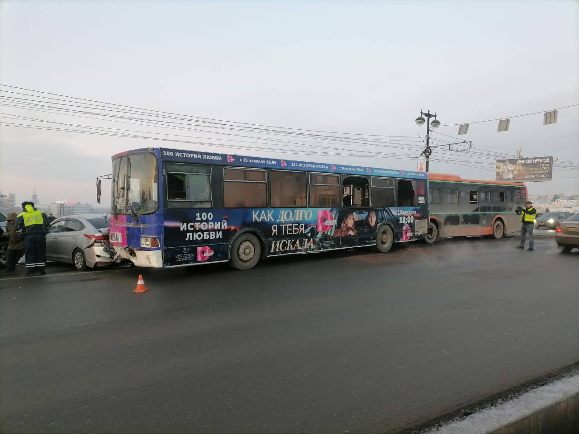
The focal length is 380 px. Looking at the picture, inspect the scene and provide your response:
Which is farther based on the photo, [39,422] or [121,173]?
[121,173]

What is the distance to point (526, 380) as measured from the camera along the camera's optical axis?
3.71 metres

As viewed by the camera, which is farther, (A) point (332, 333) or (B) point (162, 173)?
(B) point (162, 173)

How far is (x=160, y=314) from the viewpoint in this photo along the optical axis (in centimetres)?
591

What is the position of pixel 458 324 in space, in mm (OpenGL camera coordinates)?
(2408, -1527, -5414)

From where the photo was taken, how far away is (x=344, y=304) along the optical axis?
6555 mm

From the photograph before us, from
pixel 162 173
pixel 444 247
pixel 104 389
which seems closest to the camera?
pixel 104 389

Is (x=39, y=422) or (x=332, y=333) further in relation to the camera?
(x=332, y=333)

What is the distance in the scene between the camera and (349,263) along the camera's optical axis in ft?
37.4

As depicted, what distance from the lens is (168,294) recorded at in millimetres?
7312

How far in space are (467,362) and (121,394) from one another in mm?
3505

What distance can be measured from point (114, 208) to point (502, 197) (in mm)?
19818

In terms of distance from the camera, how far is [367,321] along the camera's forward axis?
557 cm

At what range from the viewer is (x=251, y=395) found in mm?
3393

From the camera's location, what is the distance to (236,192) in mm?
10031

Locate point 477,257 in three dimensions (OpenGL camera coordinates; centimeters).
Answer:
(615, -134, -1242)

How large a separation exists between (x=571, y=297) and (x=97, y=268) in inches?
437

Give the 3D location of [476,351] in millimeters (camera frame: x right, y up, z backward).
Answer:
(2178, -1571, -4445)

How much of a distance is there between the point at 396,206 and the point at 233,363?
11820 mm

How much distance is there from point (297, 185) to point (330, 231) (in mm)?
1961

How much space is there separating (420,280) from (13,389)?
7.51 meters

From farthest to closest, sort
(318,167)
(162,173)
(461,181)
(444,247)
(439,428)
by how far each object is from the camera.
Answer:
1. (461,181)
2. (444,247)
3. (318,167)
4. (162,173)
5. (439,428)

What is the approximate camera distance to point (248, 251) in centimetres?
1031
